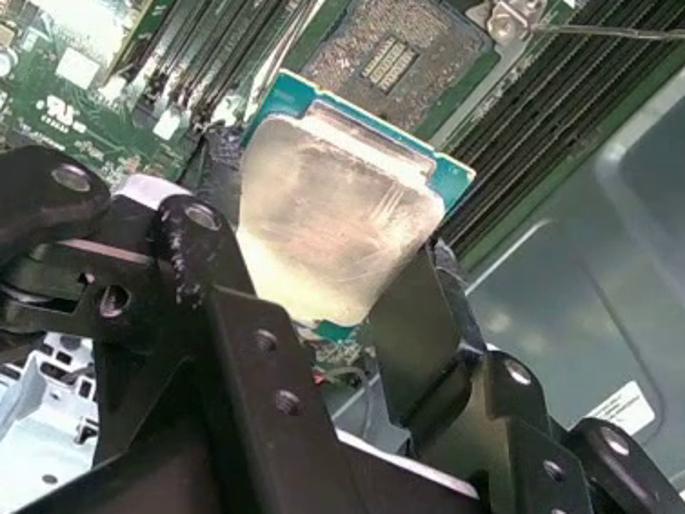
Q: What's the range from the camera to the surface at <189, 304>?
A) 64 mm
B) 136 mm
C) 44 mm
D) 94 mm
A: D) 94 mm
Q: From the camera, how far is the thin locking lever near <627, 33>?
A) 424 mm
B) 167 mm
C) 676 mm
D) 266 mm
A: D) 266 mm
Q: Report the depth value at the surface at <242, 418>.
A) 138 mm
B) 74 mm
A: B) 74 mm
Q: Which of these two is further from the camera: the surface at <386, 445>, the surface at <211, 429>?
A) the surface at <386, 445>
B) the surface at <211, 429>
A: A) the surface at <386, 445>
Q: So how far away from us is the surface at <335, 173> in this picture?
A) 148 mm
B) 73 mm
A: A) 148 mm
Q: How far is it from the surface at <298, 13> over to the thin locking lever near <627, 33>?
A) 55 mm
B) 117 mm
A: B) 117 mm
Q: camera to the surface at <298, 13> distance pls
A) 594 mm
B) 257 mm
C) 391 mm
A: B) 257 mm
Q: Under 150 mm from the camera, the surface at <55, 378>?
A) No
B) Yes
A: A) No
